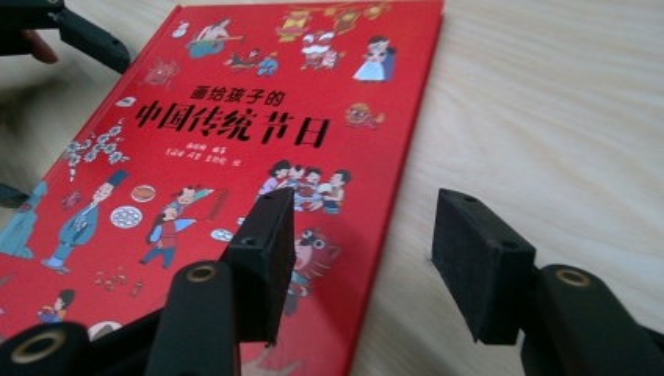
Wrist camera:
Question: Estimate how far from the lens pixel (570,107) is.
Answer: around 135 mm

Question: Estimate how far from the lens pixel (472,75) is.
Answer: around 153 mm

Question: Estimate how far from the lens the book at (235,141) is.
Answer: around 155 mm

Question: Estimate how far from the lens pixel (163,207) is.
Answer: around 146 mm

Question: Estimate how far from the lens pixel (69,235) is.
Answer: around 150 mm

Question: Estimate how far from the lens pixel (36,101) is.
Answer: around 228 mm

